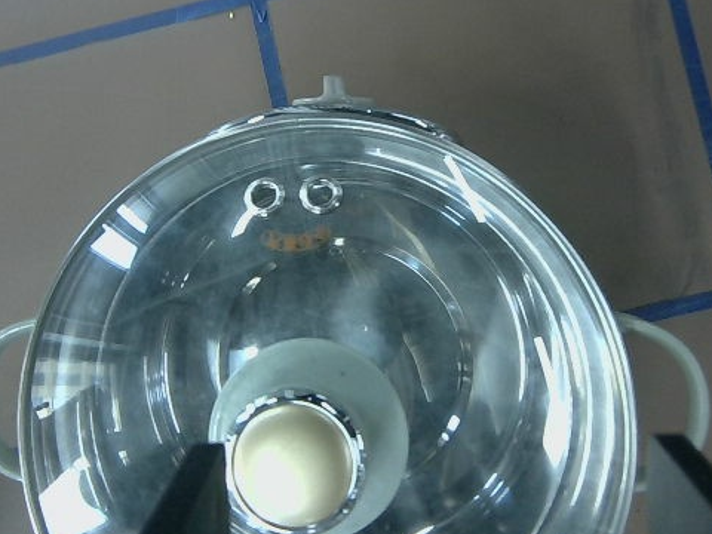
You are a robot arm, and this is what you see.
Is the lid closer to the camera or farther from it than the beige knob?
farther
As pictured, is the lid to the right or the left of the gripper fingers?
left
Gripper needs clearance from the beige knob. Right or left?
right
